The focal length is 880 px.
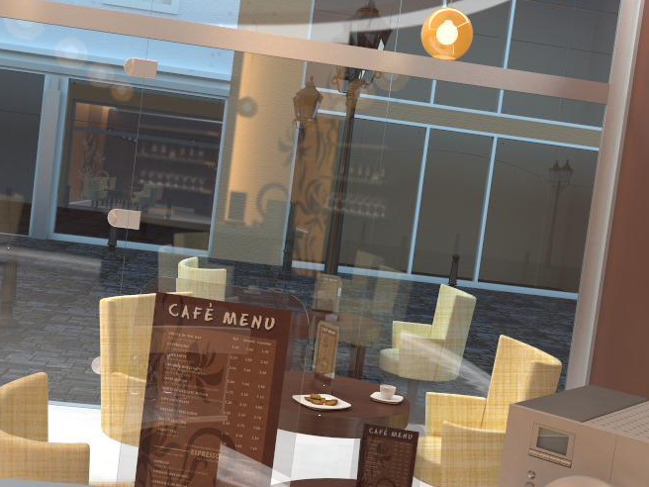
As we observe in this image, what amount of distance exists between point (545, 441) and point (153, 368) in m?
0.58

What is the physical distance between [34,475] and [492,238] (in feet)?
14.8

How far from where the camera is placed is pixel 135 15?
577 cm

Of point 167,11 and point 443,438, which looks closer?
point 443,438

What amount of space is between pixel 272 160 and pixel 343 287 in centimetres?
99

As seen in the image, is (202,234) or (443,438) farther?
(202,234)

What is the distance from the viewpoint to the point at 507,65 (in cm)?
604

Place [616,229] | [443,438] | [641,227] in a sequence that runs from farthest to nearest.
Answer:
[616,229]
[641,227]
[443,438]

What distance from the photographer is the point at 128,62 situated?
19.0 feet

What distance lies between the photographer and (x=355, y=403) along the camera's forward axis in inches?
163

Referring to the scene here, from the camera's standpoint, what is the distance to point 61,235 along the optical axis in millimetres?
5846

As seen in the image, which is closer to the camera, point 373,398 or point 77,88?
point 373,398

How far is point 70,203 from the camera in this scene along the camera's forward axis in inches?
230

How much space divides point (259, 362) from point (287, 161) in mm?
4740

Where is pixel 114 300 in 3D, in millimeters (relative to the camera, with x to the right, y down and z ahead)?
(-999, 271, 4198)

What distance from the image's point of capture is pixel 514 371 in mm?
4530

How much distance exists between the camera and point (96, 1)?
576 centimetres

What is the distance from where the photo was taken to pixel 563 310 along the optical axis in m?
6.21

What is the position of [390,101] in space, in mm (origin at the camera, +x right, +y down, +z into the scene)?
(450, -969, 5983)

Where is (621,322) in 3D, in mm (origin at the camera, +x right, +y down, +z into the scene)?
(1973, 522, 5775)

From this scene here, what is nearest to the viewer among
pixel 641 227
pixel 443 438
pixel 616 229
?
pixel 443 438

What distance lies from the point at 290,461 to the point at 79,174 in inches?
192

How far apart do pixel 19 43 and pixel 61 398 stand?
92.6 inches
